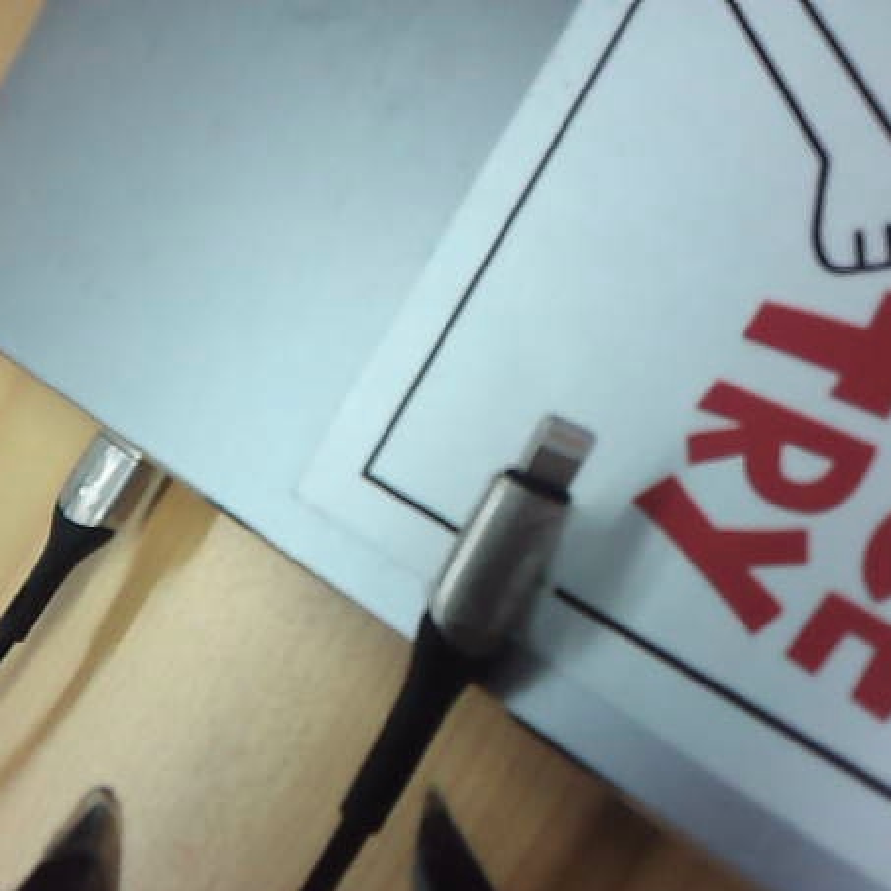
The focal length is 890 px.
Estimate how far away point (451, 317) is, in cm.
11.7
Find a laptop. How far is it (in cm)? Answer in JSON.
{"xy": [315, 244], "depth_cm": 13.4}
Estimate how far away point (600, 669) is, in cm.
9.3
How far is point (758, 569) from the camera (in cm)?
8.8
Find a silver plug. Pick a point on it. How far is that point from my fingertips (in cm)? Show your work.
Where the fingertips would meet: pixel (259, 832), depth ≈ 9.5 cm
Silver plug: pixel (494, 575), depth ≈ 9.2 cm
Forward = object depth - fingertip depth = 9.2 - 9.5 = -0.3 cm
Right of the fingertips ≈ 2.5 cm
Down from the fingertips ≈ -2.7 cm
Straight-line distance = sqrt(forward^2 + right^2 + down^2) = sqrt((-0.3)^2 + 2.5^2 + (-2.7)^2) = 3.7 cm
